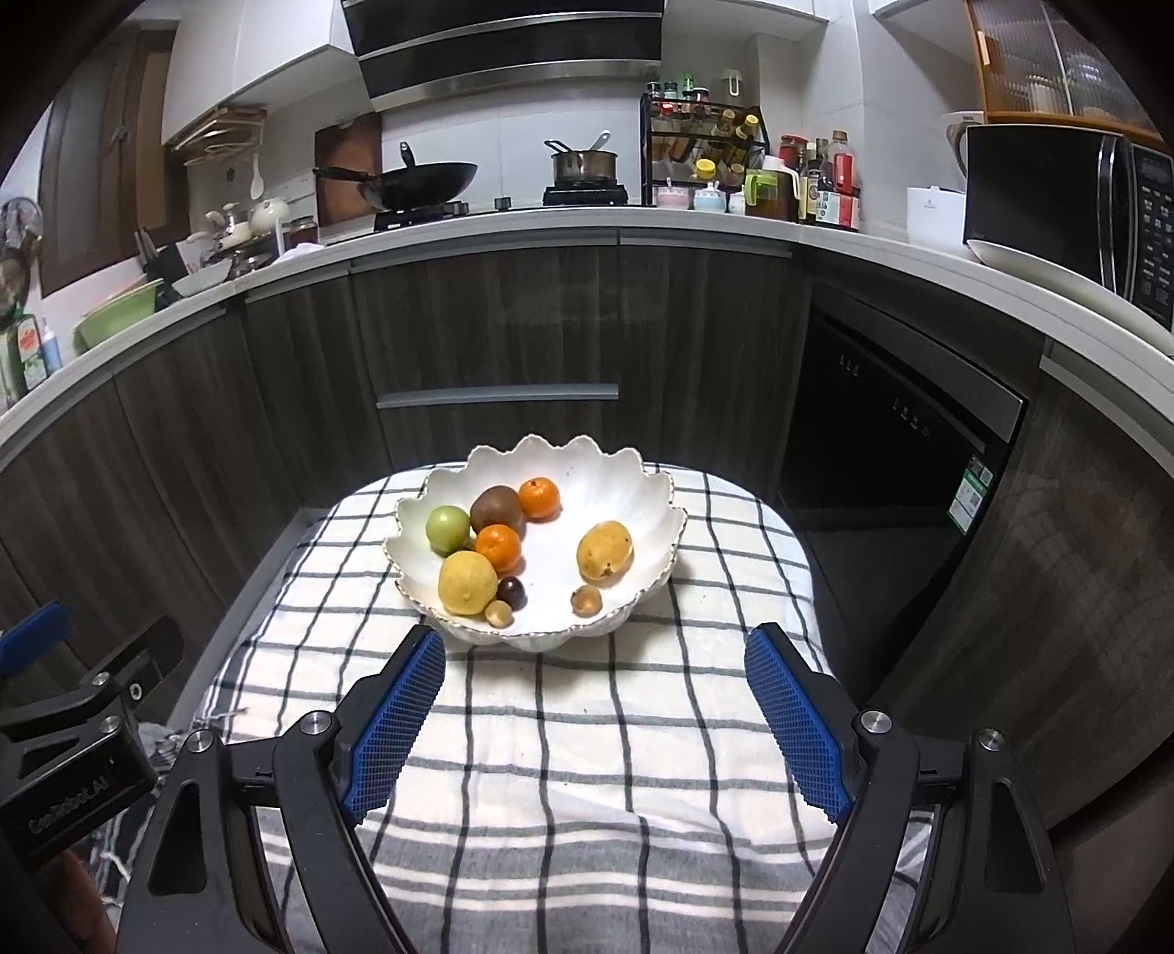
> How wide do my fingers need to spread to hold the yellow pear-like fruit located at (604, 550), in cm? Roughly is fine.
6 centimetres.
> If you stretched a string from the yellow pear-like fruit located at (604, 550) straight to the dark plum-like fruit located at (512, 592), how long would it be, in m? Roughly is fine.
0.09 metres.
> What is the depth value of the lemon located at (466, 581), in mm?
368 millimetres.
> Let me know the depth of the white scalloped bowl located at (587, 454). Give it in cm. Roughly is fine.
52 centimetres.
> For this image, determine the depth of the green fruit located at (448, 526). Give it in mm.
437 millimetres.
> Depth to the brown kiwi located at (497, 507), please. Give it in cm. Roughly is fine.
45 centimetres.
